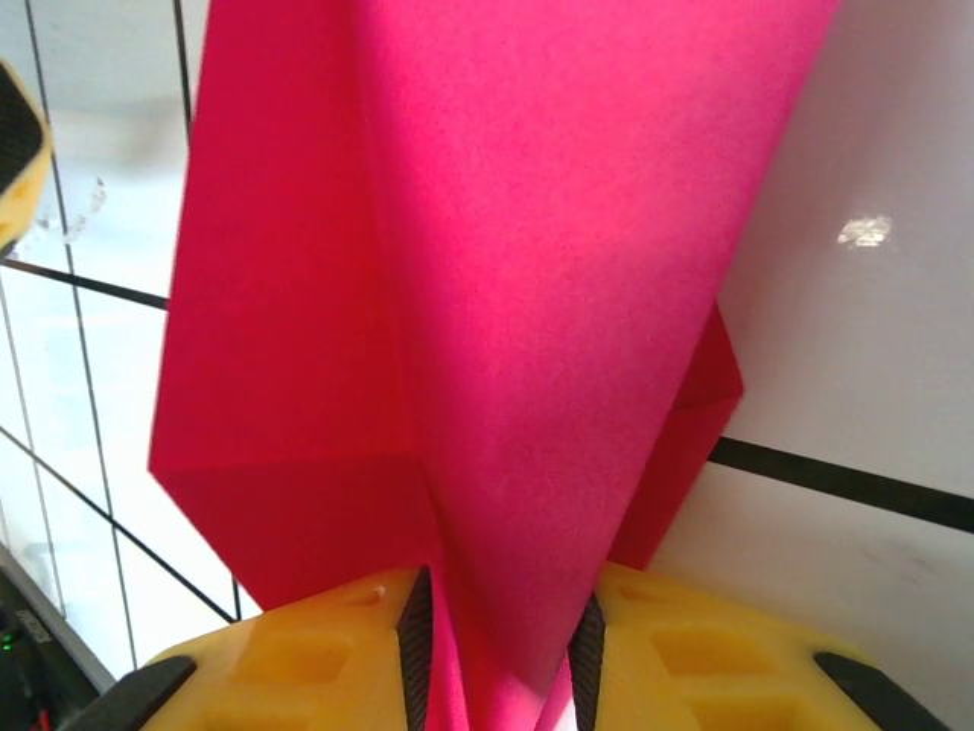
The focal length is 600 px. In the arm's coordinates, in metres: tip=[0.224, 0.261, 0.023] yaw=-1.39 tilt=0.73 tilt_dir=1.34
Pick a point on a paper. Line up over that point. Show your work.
Paper: at (502, 305)
Where the gripper would land: (499, 594)
Error right in the image ~ 0.014 m
Error up in the image ~ 0.046 m
Image right, in the arm's axes = (cos(yaw), sin(yaw)) = (cos(-1.39), sin(-1.39)) = (0.180, -0.984)
Image up, in the arm's axes = (-sin(yaw), cos(yaw)) = (0.984, 0.180)
Move = error right * image right + error up * image up = 0.014 * (0.180, -0.984) + 0.046 * (0.984, 0.180) = (0.048, -0.005) m
Goal = tip + move = (0.224, 0.261) + (0.048, -0.005) = (0.272, 0.256) m
Length of the move = sqrt(0.048**2 + (-0.005)**2) = 0.048 m
Lined up to begin with (within 0.02 m)? 0.048 >= 0.02, so no
